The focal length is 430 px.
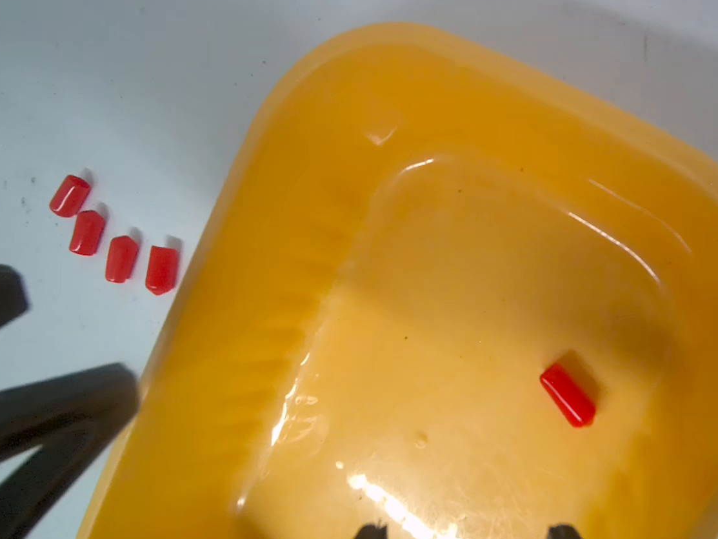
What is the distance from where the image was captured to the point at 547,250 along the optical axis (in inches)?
6.25

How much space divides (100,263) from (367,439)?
0.626ft

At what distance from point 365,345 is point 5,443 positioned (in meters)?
0.114

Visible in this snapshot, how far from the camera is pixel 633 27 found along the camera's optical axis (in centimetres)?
15.2

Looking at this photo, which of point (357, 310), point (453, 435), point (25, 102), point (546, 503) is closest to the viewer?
point (546, 503)

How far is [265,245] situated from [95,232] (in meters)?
0.149

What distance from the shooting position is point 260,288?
0.194m

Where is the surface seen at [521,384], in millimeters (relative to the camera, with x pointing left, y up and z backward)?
(-64, -42, -160)

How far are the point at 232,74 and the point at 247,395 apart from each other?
152mm

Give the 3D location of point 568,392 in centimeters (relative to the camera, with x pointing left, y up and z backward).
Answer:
(-7.8, -4.3, -14.7)

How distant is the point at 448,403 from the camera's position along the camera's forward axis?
0.175 m

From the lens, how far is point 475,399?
169 millimetres

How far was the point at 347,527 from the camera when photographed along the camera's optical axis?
7.64 inches

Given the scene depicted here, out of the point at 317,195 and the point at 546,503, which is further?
the point at 317,195

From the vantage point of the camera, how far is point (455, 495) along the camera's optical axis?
170 mm

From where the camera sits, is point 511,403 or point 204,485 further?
point 204,485

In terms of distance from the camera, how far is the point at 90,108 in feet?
0.993

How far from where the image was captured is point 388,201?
0.642ft

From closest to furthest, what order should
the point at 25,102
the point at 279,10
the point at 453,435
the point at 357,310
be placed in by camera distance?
the point at 453,435 < the point at 357,310 < the point at 279,10 < the point at 25,102

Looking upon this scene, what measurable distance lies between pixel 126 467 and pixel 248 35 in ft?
0.633

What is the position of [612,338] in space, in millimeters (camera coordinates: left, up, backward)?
(-94, -24, -144)

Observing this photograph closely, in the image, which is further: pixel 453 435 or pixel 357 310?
pixel 357 310

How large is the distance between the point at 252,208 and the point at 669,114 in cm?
15.9
